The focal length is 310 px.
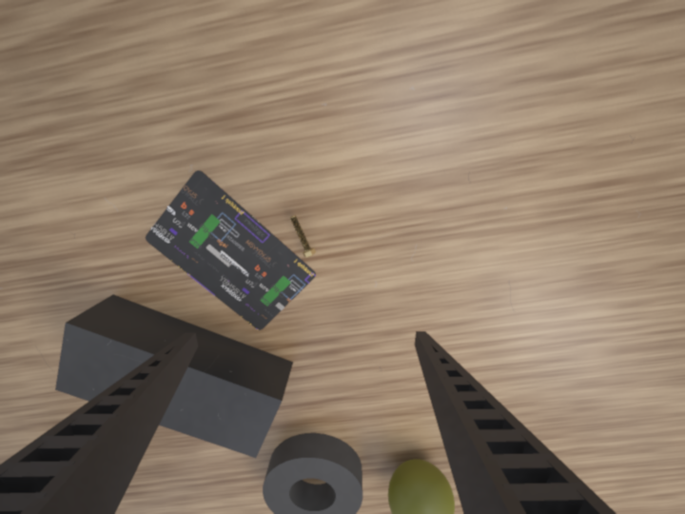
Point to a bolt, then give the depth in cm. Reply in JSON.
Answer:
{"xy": [302, 237], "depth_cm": 17.2}

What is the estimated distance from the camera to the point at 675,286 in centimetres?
17.7

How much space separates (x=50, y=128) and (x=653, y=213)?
0.32 meters

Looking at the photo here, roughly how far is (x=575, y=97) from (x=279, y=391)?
212 millimetres

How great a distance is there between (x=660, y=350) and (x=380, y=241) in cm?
18.5

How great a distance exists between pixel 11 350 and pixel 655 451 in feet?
1.44

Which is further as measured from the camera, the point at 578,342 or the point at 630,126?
the point at 578,342

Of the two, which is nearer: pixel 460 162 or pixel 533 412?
pixel 460 162

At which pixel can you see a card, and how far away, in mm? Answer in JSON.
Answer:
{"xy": [228, 251], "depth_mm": 180}

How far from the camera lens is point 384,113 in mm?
155

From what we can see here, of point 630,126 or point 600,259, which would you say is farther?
point 600,259

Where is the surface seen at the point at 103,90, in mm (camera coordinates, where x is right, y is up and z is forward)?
(-119, 82, 156)

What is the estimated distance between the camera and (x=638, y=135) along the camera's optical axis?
6.05 inches

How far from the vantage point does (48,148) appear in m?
0.17

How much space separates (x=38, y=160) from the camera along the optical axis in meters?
0.17

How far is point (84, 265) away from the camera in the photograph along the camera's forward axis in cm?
18.6

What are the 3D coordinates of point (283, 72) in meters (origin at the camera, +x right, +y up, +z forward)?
(-0.028, 0.088, 0.150)

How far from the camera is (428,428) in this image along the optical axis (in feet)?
0.71

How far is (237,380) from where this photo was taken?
0.17m

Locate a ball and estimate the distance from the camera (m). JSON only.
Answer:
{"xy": [420, 489], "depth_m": 0.194}

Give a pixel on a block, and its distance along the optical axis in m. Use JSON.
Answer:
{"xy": [211, 388], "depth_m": 0.170}
